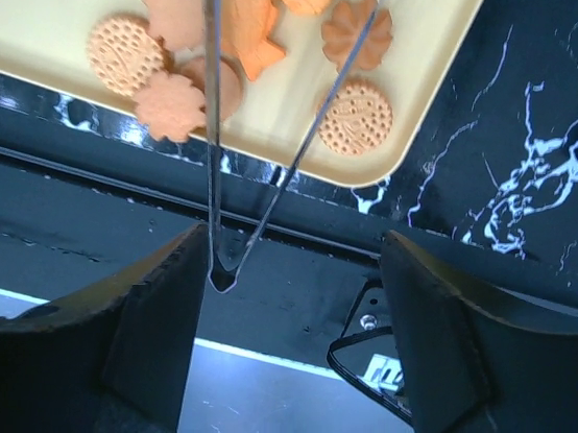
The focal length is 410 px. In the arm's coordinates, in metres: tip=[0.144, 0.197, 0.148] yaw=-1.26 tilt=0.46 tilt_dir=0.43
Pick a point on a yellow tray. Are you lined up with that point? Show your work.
Yellow tray: pixel (31, 5)
Spot straight below the gripper: (305, 134)
Offset right in the picture ≈ -0.166 m
Offset up in the picture ≈ 0.082 m
Picture right, in the arm's axes = (cos(yaw), sin(yaw)) = (cos(-1.26), sin(-1.26)) = (0.306, -0.952)
Picture up, in the arm's axes = (-sin(yaw), cos(yaw)) = (0.952, 0.306)
Move = offset right * picture right + offset up * picture up = -0.166 * (0.306, -0.952) + 0.082 * (0.952, 0.306) = (0.027, 0.183) m
New position = tip + move = (0.144, 0.197) + (0.027, 0.183) = (0.171, 0.380) m
Length of the move = sqrt(0.027^2 + 0.183^2) = 0.185 m
Lined up (within 0.02 m)? 0.185 >= 0.02, so no
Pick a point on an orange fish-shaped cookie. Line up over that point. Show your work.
Orange fish-shaped cookie: pixel (248, 16)
Spot straight below the gripper: (305, 134)
Offset right in the picture ≈ -0.031 m
Offset up in the picture ≈ 0.074 m
Picture right, in the arm's axes = (cos(yaw), sin(yaw)) = (cos(-1.26), sin(-1.26)) = (0.306, -0.952)
Picture up, in the arm's axes = (-sin(yaw), cos(yaw)) = (0.952, 0.306)
Move = offset right * picture right + offset up * picture up = -0.031 * (0.306, -0.952) + 0.074 * (0.952, 0.306) = (0.061, 0.052) m
New position = tip + move = (0.144, 0.197) + (0.061, 0.052) = (0.205, 0.249) m
Length of the move = sqrt(0.061^2 + 0.052^2) = 0.080 m
Already lined up (within 0.02 m)? 0.080 >= 0.02, so no
